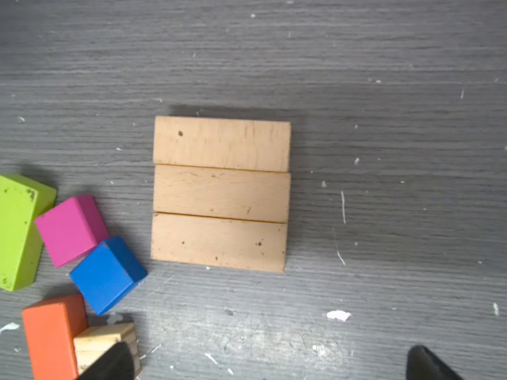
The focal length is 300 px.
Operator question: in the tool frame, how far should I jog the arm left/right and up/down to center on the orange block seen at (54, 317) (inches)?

5.0 inches left, then 2.2 inches down

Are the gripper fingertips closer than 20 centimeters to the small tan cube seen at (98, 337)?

yes

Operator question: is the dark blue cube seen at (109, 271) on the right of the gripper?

no

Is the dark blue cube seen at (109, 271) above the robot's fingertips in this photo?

yes

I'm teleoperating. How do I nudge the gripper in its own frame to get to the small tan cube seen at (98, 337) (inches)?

3.9 inches left, then 2.5 inches down, then 2.3 inches forward

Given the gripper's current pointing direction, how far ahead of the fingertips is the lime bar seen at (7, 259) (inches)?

approximately 3.3 inches

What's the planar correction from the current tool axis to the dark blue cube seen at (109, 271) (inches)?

3.6 inches left, then 1.1 inches down

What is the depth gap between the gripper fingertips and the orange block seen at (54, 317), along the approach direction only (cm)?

approximately 6.5 centimeters

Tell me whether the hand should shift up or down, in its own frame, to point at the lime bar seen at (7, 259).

down

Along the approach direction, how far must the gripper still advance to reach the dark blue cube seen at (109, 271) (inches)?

approximately 2.8 inches

